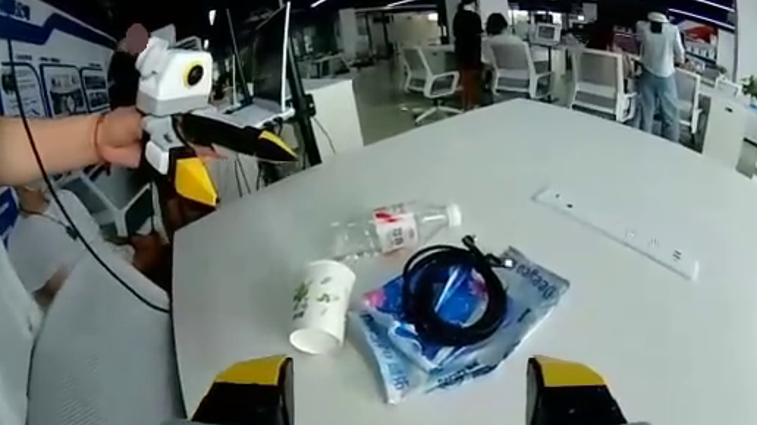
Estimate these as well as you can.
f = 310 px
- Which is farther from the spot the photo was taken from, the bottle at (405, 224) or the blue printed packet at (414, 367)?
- The bottle.
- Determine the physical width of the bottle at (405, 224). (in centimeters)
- Probably around 5.8 cm.
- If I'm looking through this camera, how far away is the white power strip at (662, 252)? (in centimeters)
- Roughly 32.7 cm.
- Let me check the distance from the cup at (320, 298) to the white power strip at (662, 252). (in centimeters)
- Around 45.1 cm.
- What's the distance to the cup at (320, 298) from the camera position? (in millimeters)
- I'd estimate 284 mm.
